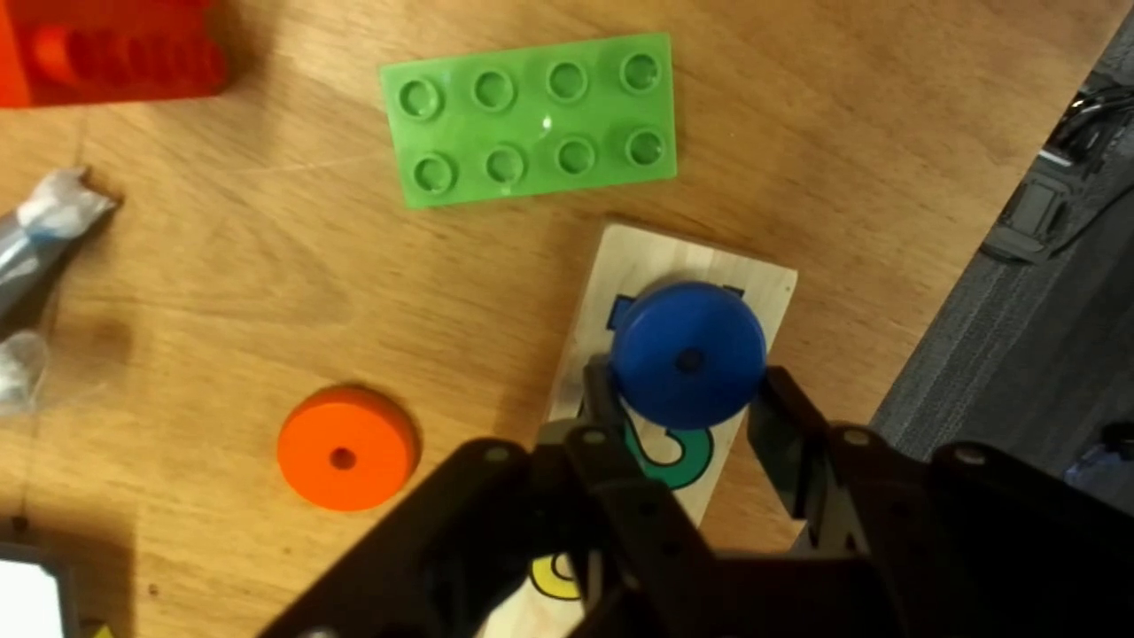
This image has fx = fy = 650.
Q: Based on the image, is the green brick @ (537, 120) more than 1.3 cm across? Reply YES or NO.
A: YES
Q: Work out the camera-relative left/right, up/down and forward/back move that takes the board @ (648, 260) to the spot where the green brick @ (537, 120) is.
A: 2.7 cm to the left, 3.0 cm up and 1.8 cm back
